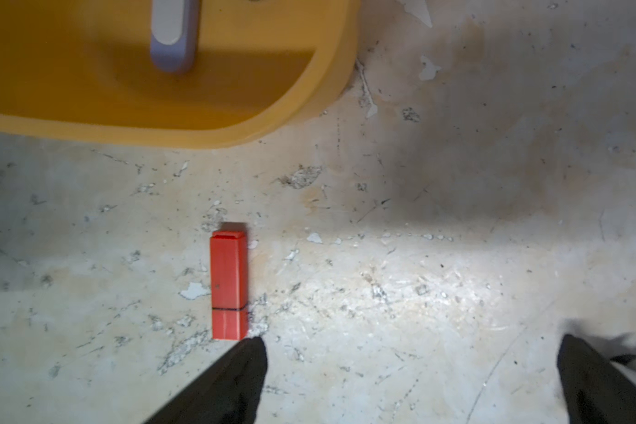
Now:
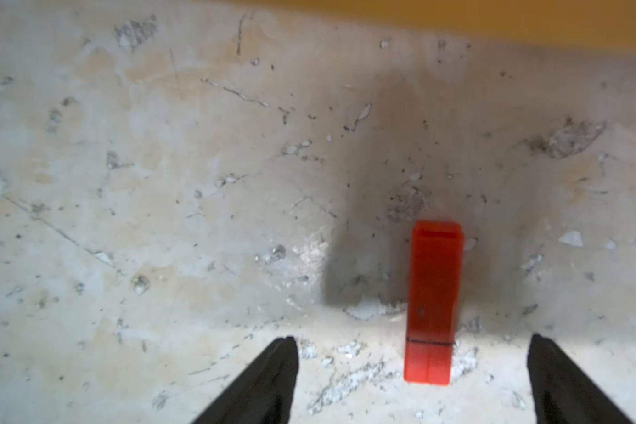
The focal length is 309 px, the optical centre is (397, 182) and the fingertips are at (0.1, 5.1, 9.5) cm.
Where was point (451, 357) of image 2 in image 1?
[246, 322]
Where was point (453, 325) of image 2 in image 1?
[245, 298]
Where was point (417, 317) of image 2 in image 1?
[216, 292]
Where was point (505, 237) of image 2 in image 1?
[274, 238]
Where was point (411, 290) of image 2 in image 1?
[211, 274]
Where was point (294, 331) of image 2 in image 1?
[147, 310]
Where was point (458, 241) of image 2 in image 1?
[239, 241]
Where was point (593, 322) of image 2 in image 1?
[337, 293]
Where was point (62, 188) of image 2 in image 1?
[0, 218]
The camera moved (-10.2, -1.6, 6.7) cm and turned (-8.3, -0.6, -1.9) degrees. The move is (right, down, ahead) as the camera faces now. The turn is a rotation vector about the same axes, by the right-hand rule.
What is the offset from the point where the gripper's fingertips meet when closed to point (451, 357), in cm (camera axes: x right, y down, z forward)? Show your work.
Same point in image 1: (246, 322)
Lens distortion: small
Without the rotation = (246, 322) rotated by (8.3, 0.6, 1.9) degrees = (254, 266)
Parallax in x = 254 − 451 = -197 px
Pixels from centre = 254 − 397 = -143 px
Depth = (focal length × move right − pixels from centre × move ahead) ÷ parallax = (309 × (-10.2) − (-143) × 6.7) ÷ (-197) = (-3151.8 − (-958.1)) ÷ (-197) = -2193.7 ÷ (-197) = 11.1 cm
Right of the camera ≈ 1.9 cm
Down from the camera ≈ 5.8 cm
From the fingertips = (right, down, depth) − fingertips = (1.9, 5.8, 11.1) − (0.1, 5.1, 9.5) = (1.8, 0.7, 1.6) cm
Between the fingers? maybe
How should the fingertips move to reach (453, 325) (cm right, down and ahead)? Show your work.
Same point in image 1: (245, 298)
Lens distortion: small
Without the rotation = (245, 298) rotated by (8.3, 0.6, 1.9) degrees = (252, 244)
Parallax in x = 252 − 453 = -201 px
Pixels from centre = 252 − 397 = -145 px
Depth = (focal length × move right − pixels from centre × move ahead) ÷ parallax = (309 × (-10.2) − (-145) × 6.7) ÷ (-201) = (-3151.8 − (-971.5)) ÷ (-201) = -2180.3 ÷ (-201) = 10.8 cm
Right of the camera ≈ 2.0 cm
Down from the camera ≈ 4.6 cm
From the fingertips = (right, down, depth) − fingertips = (2.0, 4.6, 10.8) − (0.1, 5.1, 9.5) = (1.9, -0.5, 1.3) cm
Between the fingers? maybe
